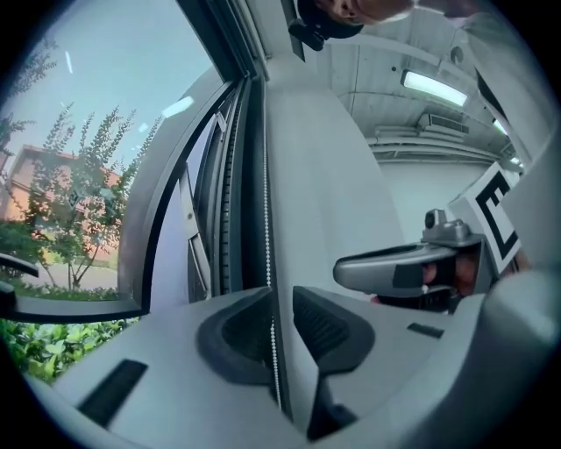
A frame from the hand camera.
Query: Point 275,110 or point 281,277, farther from camera?
Result: Point 275,110
Query: Depth of point 382,227 from the viewer, in millimeters?
Result: 191 mm
Query: Which of point 328,162 and point 320,269 is the camera farther from?
Result: Point 328,162
Query: Please report the distance between the lens and point 291,243. (in millimeters)
Result: 222 mm
Query: Quick one: depth of point 347,164, in millimeters?
Result: 232 mm
Query: Between point 320,269 and point 328,162, how far is it, in millimeters?
Result: 203 mm
